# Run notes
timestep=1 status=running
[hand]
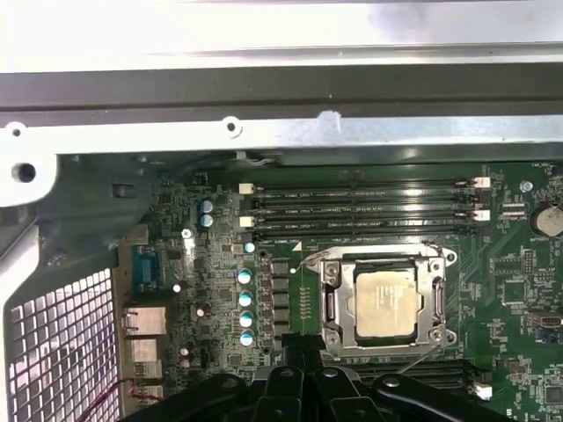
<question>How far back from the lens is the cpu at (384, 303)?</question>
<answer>The camera's distance to the cpu at (384, 303) comes out to 9.1 in.</answer>
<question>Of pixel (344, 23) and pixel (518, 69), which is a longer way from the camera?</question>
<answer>Given pixel (344, 23) and pixel (518, 69), the farther one from the lens is pixel (344, 23).</answer>
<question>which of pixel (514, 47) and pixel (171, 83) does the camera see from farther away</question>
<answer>Measured from the camera, the farther of pixel (514, 47) and pixel (171, 83) is pixel (514, 47).</answer>
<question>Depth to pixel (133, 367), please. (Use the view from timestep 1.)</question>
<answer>Pixel (133, 367) has a depth from the camera of 8.6 in.</answer>
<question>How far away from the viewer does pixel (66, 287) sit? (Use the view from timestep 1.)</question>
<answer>Along the camera's viewing axis, pixel (66, 287) is 6.1 in out.</answer>
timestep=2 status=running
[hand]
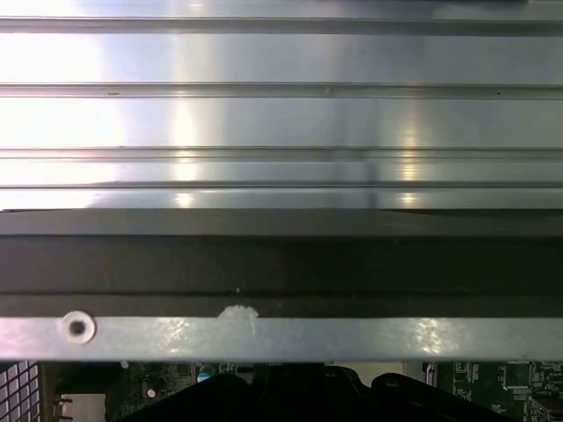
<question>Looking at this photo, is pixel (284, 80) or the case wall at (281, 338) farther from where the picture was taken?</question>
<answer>Seen from the camera, of pixel (284, 80) and the case wall at (281, 338) the further one is pixel (284, 80).</answer>
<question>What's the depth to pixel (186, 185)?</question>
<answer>From where the picture was taken, pixel (186, 185) is about 8.6 in away.</answer>
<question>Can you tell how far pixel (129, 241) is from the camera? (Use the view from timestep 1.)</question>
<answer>From where the picture was taken, pixel (129, 241) is about 8.2 in away.</answer>
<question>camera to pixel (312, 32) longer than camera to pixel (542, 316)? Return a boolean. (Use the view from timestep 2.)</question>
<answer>true</answer>
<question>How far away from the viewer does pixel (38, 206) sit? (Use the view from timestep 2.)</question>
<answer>Looking through the camera, pixel (38, 206) is about 8.3 in away.</answer>
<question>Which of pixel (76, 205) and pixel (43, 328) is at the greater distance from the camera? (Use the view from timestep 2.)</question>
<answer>Ranking pixel (76, 205) and pixel (43, 328) by depth, the farther comes out as pixel (76, 205).</answer>
